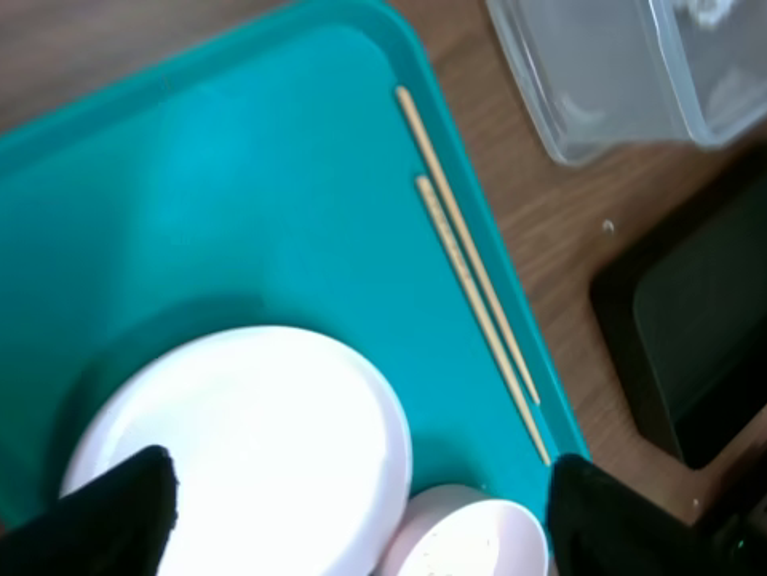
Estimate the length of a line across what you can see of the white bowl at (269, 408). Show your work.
Real span ≈ 17.9 cm
Opposite edges: (75, 451), (409, 451)
Span in pixels = 409 - 75 = 334 px
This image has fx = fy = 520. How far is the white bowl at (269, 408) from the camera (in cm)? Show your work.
Distance = focal length · real span / span in pixels = 520 · 17.9 / 334 = 27.9 cm
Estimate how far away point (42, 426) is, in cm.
25.0
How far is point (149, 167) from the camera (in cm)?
25.6
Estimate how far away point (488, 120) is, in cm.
33.7
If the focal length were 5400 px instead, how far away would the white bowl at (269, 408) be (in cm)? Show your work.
Distance = focal length · real span / span in pixels = 5400 · 17.9 / 334 = 289.4 cm
